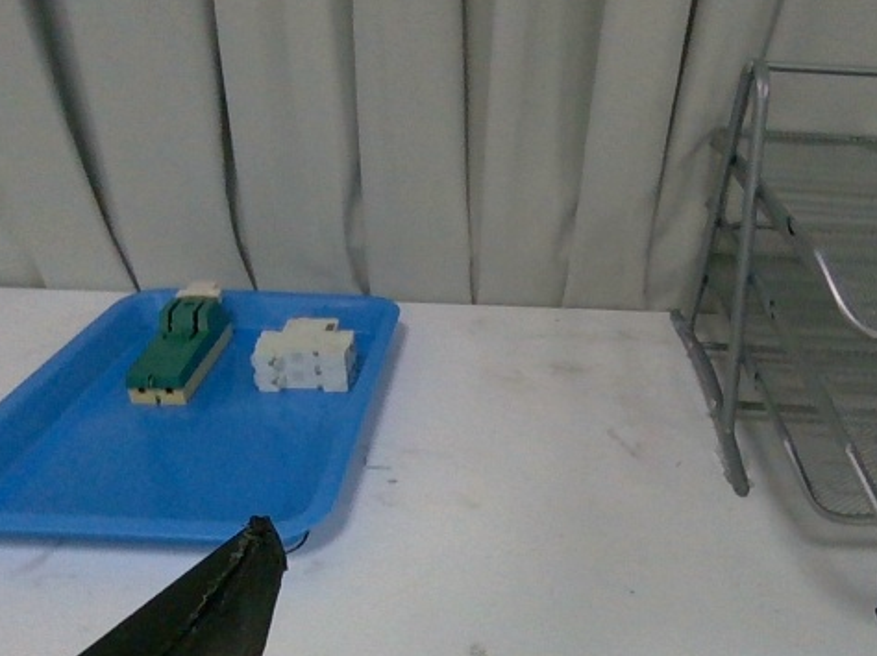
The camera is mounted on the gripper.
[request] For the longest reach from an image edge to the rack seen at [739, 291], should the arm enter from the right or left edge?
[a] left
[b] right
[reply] [a] left
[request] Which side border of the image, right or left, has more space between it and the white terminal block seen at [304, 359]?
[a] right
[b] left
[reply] [a] right
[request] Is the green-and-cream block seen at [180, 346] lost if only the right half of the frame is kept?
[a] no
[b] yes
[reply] [b] yes
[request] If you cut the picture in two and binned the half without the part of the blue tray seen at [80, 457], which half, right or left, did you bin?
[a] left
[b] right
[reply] [b] right
